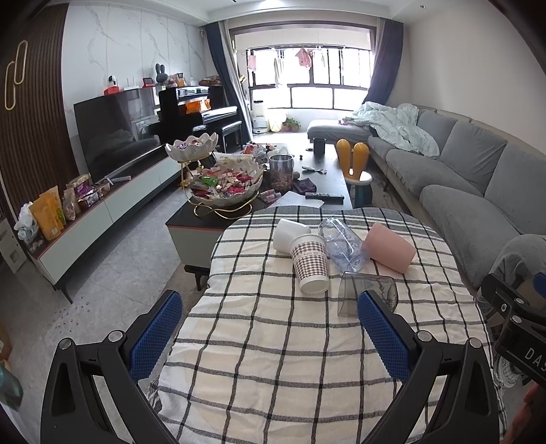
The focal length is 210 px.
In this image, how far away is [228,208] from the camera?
0.726 metres

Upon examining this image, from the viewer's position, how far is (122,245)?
130.9 cm

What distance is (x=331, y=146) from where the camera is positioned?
5.130 ft

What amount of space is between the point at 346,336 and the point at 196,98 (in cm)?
303.4

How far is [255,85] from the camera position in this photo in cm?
391.3

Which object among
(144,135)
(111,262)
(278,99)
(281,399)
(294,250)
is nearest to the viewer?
(281,399)

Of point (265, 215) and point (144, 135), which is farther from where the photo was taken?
point (144, 135)

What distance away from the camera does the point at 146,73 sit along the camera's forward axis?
1596 millimetres

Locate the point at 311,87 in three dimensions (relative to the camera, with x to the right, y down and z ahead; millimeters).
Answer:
(845, -2912, 3870)

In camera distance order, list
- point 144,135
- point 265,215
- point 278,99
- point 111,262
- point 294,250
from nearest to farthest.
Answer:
point 294,250 → point 265,215 → point 111,262 → point 144,135 → point 278,99

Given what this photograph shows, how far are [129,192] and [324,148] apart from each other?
4.963 ft

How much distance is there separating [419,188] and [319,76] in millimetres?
3894

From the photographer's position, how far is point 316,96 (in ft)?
13.088

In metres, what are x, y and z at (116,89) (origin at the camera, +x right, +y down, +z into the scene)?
(-1.375, -1.195, 1.210)

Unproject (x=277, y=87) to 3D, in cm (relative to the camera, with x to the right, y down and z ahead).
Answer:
(10.1, -280.0, 377.8)

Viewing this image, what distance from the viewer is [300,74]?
3.670 m

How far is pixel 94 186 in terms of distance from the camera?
116.3 cm

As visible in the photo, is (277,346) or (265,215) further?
(265,215)

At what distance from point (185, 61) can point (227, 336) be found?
3.438 meters

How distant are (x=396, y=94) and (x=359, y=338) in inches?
140.51

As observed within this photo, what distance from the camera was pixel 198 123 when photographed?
6.851 ft

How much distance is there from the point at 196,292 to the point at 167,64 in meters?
2.752

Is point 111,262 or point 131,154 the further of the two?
point 131,154
